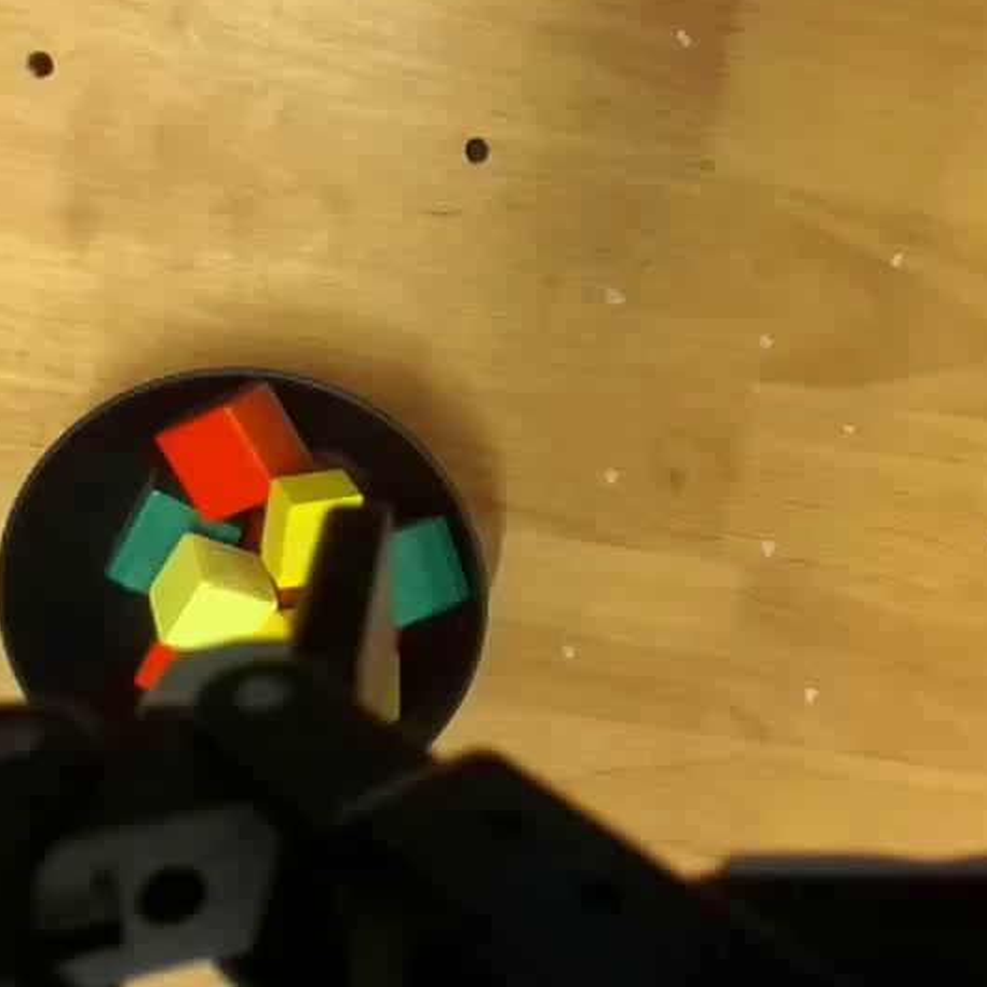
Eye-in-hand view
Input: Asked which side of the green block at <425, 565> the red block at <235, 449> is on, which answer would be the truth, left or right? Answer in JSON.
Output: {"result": "left"}
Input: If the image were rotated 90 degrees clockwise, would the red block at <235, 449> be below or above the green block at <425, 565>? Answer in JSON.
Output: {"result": "above"}
